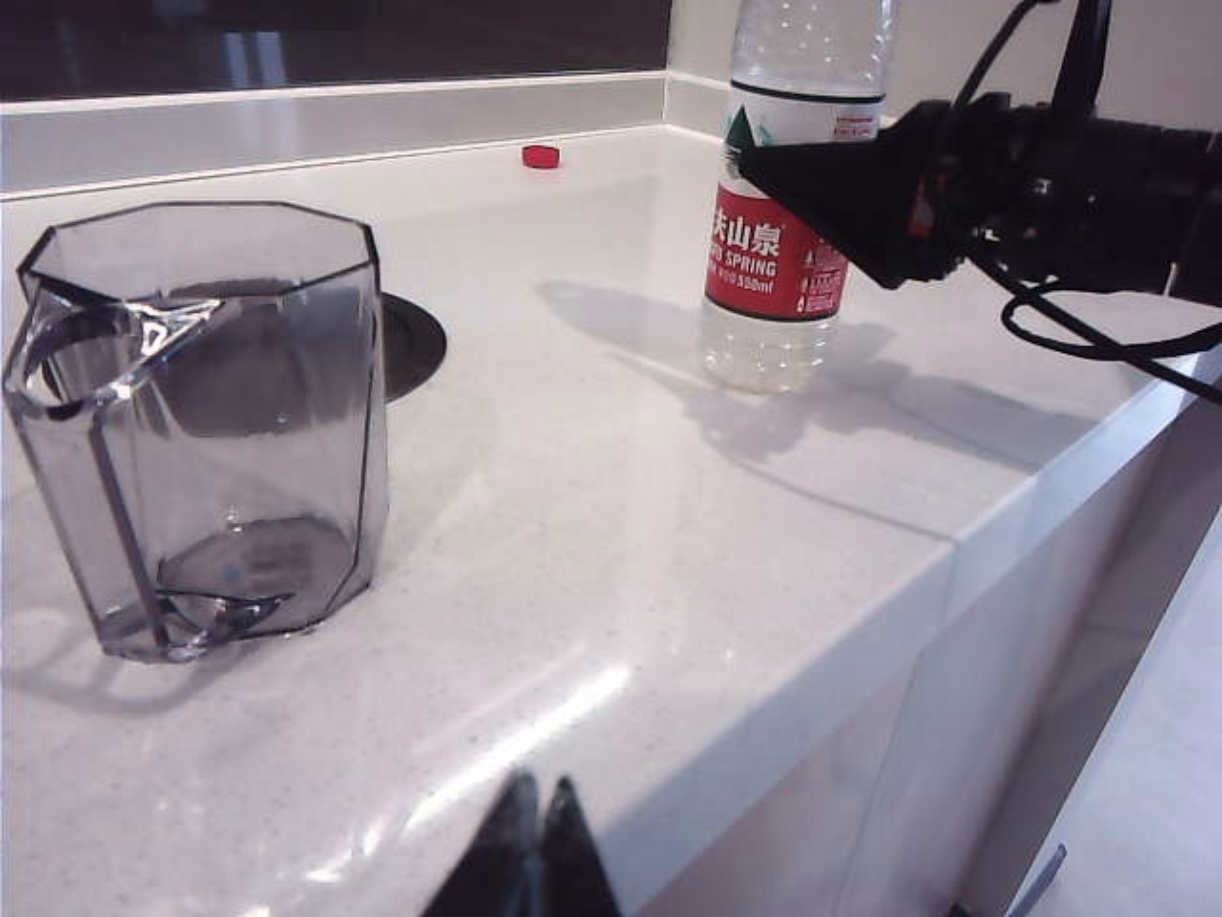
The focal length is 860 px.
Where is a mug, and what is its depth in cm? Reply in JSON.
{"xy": [210, 423], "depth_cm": 19.0}
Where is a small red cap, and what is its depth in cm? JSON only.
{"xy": [543, 157], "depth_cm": 74.5}
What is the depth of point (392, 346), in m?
0.41
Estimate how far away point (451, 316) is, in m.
0.45
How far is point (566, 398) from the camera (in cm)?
38.1
